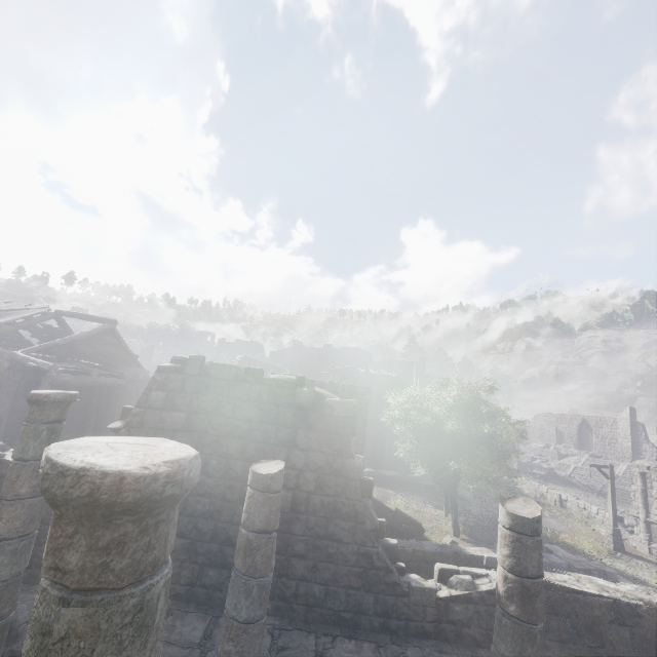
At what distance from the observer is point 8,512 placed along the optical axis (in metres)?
4.47

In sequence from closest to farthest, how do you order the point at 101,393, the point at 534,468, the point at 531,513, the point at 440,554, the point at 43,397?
the point at 531,513 < the point at 43,397 < the point at 440,554 < the point at 101,393 < the point at 534,468

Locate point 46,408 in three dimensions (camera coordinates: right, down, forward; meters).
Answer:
(-4.16, 1.17, 4.84)

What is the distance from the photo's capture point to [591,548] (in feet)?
61.5

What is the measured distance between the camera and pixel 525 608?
419 centimetres

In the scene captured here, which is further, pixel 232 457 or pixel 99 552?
pixel 232 457

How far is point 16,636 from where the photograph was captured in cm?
530

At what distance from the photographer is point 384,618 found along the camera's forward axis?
6.55 meters

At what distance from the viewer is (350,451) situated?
7.12 m

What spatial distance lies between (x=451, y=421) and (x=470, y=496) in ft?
44.2

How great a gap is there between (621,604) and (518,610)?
4500 mm

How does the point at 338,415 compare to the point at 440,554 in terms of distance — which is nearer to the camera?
the point at 338,415

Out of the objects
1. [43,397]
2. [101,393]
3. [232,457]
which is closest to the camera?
[43,397]

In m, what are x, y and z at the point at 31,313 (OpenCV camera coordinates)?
(-18.19, -0.91, 20.11)

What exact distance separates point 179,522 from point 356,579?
152 inches

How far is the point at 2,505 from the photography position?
4.50 m

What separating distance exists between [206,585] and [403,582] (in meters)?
4.03

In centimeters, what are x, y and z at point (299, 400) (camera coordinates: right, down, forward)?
(-65, 160, 728)

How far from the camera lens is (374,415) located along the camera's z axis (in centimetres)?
3288

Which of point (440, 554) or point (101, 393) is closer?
point (440, 554)

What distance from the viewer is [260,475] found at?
179 inches

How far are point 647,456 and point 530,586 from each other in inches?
1837

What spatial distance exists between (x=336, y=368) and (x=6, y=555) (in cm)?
3006
